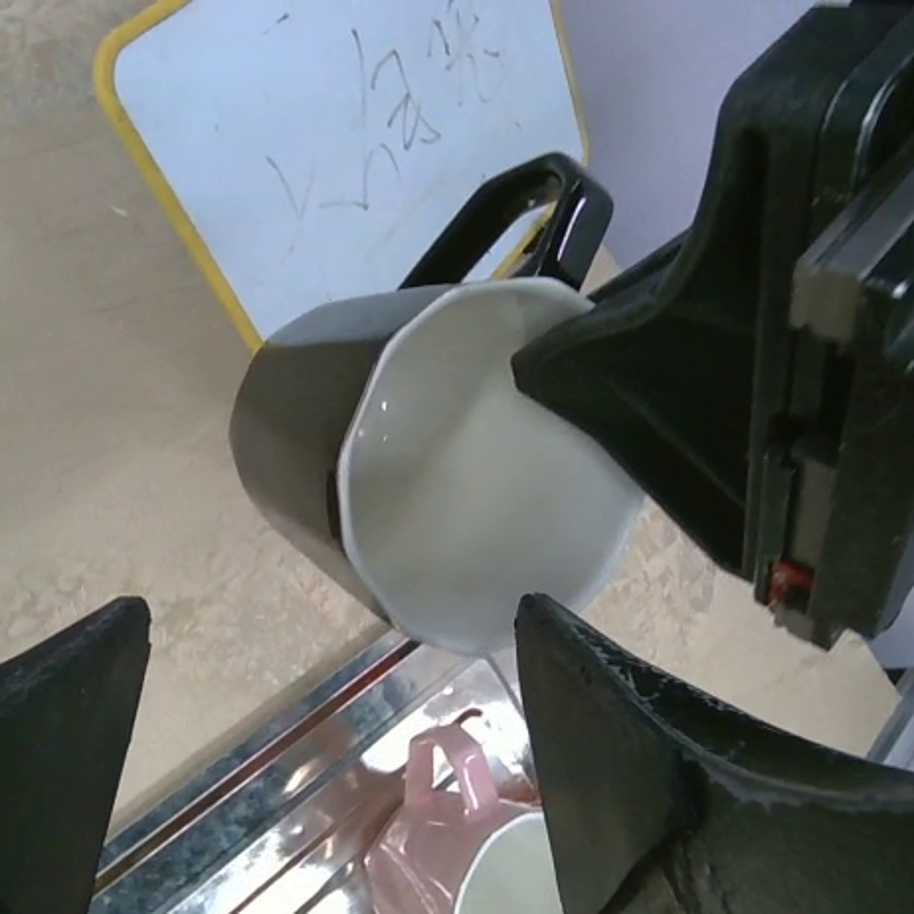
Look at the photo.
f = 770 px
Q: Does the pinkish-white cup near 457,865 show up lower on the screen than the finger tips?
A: Yes.
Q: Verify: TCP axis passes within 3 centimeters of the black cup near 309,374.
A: Yes
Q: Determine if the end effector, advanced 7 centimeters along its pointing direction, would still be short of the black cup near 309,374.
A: No
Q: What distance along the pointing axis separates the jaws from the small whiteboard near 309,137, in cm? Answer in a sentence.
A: Along where the gripper points, the separation between its tips and the small whiteboard near 309,137 is 26.4 centimeters.
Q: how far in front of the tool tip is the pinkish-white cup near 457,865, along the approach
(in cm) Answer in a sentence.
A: Counting only the direction the gripper points, the pinkish-white cup near 457,865 is ahead of the jaw tips by 0.7 centimeters.
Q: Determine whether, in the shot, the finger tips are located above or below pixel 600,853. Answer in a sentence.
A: The finger tips appear above pixel 600,853 in the shot.
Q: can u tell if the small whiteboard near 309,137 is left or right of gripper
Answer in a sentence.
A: The small whiteboard near 309,137 is positioned to the gripper's left.
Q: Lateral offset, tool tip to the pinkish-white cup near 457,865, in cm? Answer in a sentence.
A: The lateral offset of the pinkish-white cup near 457,865 from the gripper fingertips is 4.0 centimeters to the right.
